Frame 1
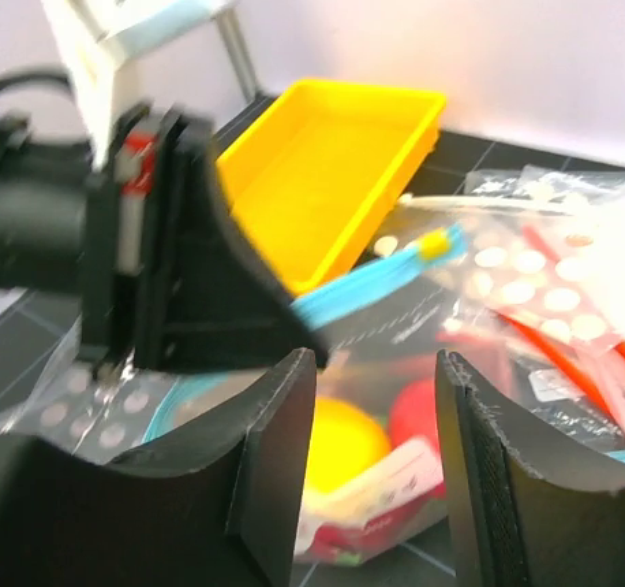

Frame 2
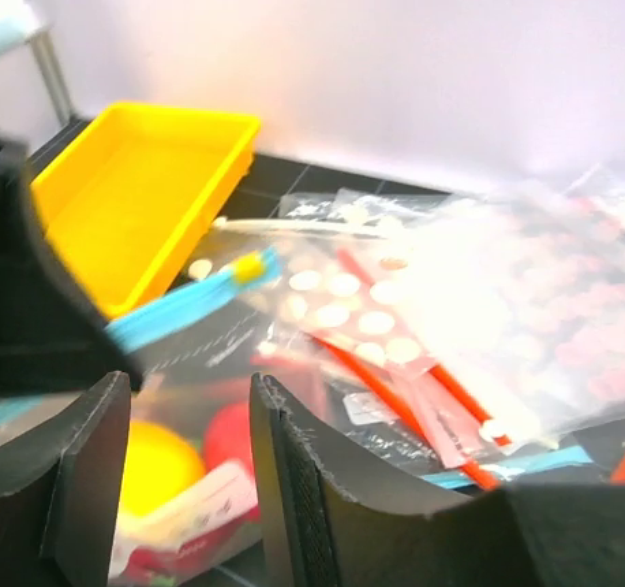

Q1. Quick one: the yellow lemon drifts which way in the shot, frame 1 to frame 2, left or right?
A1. left

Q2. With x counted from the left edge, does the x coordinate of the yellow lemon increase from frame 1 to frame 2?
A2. no

